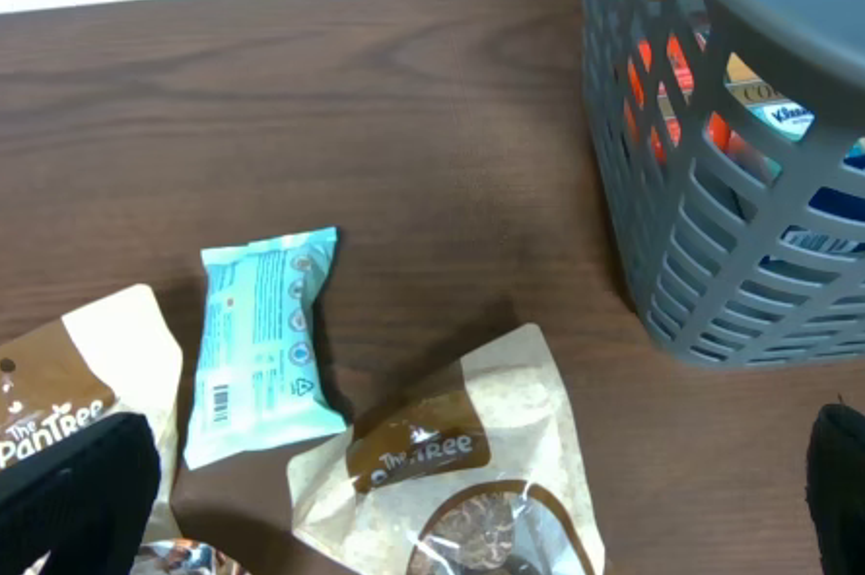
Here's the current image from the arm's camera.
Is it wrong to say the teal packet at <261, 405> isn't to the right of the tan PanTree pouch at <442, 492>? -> no
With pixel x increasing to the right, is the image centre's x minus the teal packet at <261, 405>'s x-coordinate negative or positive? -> positive
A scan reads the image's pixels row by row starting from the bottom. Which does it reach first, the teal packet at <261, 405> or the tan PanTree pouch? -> the tan PanTree pouch
